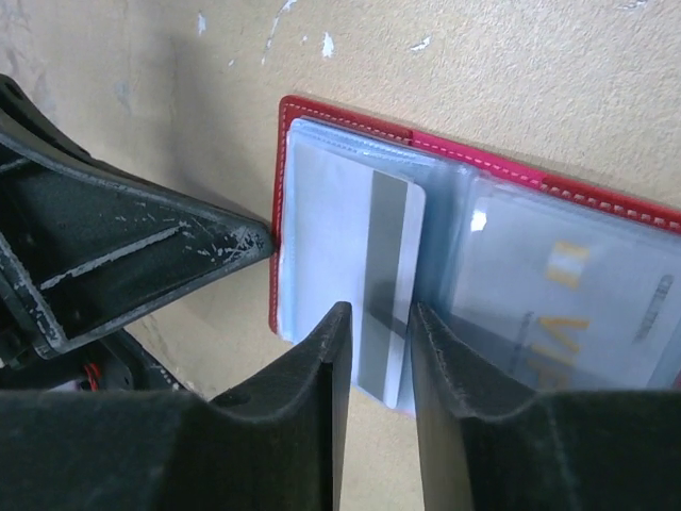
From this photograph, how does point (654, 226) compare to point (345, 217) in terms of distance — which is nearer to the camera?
point (654, 226)

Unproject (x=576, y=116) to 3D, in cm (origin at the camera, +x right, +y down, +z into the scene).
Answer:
(5.8, -3.4, 10.8)

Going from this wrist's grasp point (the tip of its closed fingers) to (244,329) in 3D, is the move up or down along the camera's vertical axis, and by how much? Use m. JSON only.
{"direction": "down", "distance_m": 0.021}

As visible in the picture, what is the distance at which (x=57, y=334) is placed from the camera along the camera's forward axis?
16.8 cm

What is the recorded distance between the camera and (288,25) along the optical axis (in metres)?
0.163

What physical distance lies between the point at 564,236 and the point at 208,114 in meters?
0.161

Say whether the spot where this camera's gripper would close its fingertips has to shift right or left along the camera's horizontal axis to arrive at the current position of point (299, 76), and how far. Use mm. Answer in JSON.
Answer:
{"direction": "left", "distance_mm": 27}

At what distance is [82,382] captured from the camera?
400 mm

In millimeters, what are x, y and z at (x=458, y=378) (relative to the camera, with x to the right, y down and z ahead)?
(21, 22, 82)

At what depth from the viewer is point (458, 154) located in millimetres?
131

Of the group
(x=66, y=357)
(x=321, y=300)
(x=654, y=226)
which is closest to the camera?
(x=654, y=226)

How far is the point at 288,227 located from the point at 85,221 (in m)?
0.071

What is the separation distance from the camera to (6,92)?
18.1cm

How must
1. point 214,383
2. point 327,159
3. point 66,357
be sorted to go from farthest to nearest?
1. point 66,357
2. point 214,383
3. point 327,159

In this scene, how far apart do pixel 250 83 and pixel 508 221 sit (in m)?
0.118

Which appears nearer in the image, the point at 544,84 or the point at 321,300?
the point at 544,84

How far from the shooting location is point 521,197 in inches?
4.62

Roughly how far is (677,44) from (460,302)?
0.269 ft

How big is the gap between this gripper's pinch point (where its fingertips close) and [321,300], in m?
0.036

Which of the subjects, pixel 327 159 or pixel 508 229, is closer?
pixel 508 229

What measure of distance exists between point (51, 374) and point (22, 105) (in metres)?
0.261

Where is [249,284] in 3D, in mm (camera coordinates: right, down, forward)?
(-43, 14, 228)

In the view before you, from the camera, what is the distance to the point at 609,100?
0.336 feet

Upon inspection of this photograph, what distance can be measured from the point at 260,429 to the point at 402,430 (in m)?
0.154

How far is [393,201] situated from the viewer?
142 mm

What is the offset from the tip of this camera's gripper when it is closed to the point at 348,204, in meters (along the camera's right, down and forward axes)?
(-0.010, -0.035, 0.006)

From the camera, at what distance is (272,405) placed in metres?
0.071
